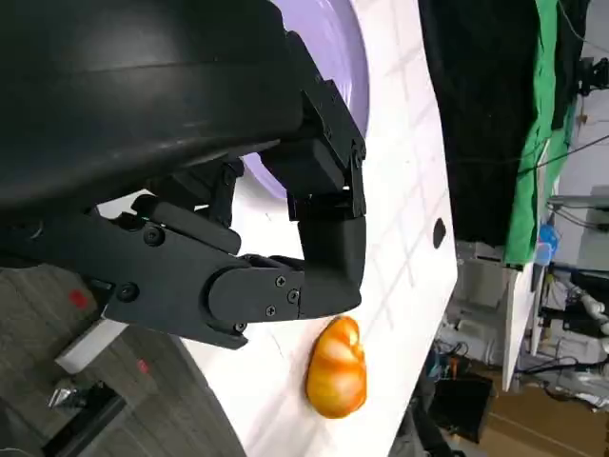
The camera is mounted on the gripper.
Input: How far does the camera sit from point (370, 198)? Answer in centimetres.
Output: ~44.7 cm.
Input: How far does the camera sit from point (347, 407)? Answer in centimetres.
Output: ~37.9 cm.
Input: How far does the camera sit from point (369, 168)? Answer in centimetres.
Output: ~43.6 cm.
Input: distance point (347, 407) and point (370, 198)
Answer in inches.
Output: ~9.1 in.
